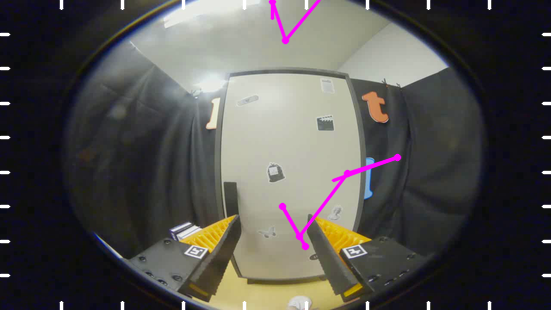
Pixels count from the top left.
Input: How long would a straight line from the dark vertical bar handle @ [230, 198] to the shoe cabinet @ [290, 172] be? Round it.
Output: It comes to 15 cm.
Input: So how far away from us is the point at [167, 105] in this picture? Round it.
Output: I'd say 66 cm.
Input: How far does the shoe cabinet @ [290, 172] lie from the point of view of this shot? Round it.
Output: The camera is 32 cm from the shoe cabinet @ [290, 172].
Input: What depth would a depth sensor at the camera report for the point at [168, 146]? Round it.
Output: It's about 69 cm away.
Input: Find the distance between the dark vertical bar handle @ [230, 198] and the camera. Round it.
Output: It's about 29 cm away.
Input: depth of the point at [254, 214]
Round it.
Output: 31 cm from the camera.
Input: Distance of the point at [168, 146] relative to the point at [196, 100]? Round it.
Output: Roughly 61 cm in a straight line.
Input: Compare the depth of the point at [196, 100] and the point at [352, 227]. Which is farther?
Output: The point at [196, 100] lies farther out.
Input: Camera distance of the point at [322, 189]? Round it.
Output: Roughly 32 cm from the viewpoint.
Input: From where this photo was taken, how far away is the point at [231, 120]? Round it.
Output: 32 cm, roughly.
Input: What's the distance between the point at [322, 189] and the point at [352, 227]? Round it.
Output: Straight line: 17 cm.
